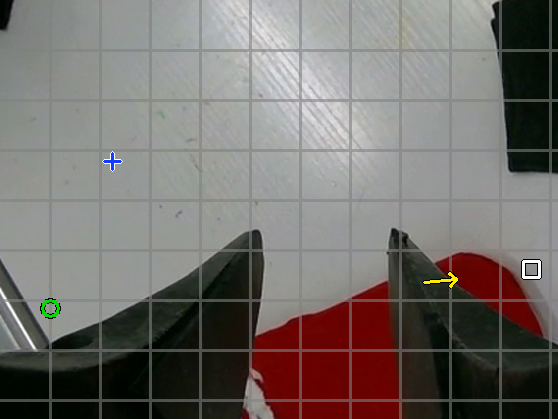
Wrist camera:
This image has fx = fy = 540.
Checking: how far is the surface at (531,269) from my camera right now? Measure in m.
approximately 0.269 m
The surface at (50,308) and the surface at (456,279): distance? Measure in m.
approximately 0.334 m
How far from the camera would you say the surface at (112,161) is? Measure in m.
approximately 0.407 m
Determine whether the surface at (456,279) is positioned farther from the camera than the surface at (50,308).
no
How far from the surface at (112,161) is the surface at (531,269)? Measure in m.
approximately 0.293 m
